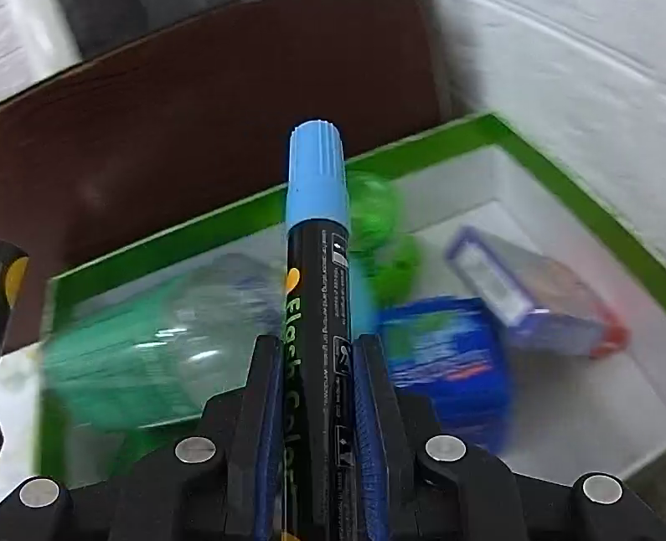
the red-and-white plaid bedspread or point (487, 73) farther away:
can't see any red-and-white plaid bedspread
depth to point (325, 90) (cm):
29.9
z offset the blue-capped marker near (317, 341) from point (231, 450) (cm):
3.4
